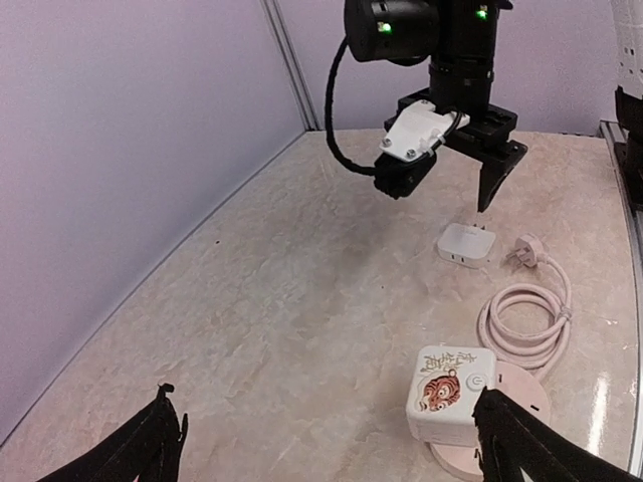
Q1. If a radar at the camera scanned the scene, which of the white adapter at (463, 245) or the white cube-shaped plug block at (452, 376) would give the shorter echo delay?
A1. the white cube-shaped plug block

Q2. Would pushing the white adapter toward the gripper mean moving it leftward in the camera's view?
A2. yes

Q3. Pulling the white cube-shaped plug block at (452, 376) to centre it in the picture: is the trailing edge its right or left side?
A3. right

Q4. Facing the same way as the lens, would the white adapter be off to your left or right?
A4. right

